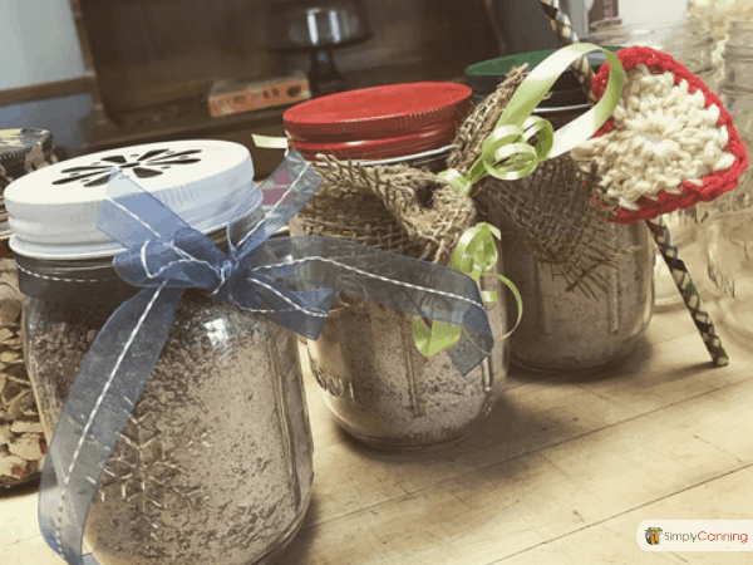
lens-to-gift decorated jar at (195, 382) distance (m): 0.368
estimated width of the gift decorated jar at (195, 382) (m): 0.083
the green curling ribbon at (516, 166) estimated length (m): 0.123
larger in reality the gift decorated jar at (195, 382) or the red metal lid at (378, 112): gift decorated jar
